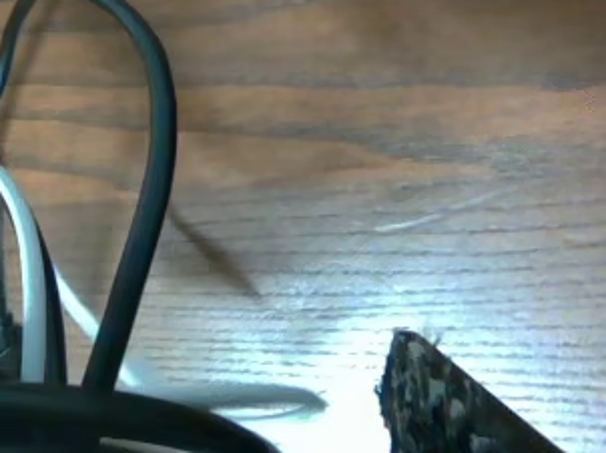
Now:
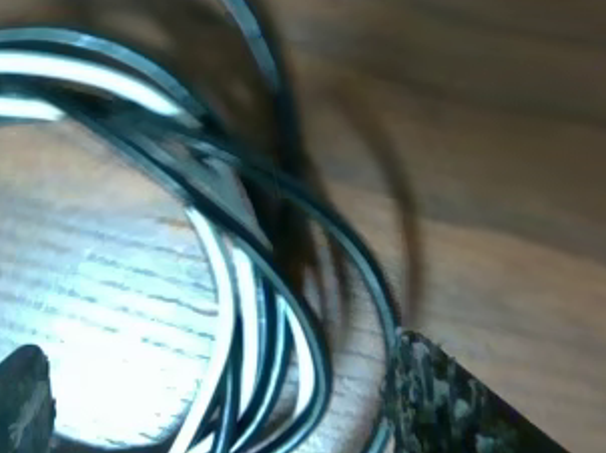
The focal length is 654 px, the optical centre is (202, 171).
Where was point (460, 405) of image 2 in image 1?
on the gripper
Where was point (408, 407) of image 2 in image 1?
on the gripper
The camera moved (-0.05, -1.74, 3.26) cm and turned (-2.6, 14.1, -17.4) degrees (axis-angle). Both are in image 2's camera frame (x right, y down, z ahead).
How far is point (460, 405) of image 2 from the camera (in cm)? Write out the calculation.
Same point in image 1: it moves with the camera, so can't triangulate
Depth ≈ 7.2 cm
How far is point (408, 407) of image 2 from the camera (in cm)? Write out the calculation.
Same point in image 1: it moves with the camera, so can't triangulate
Depth ≈ 8.9 cm
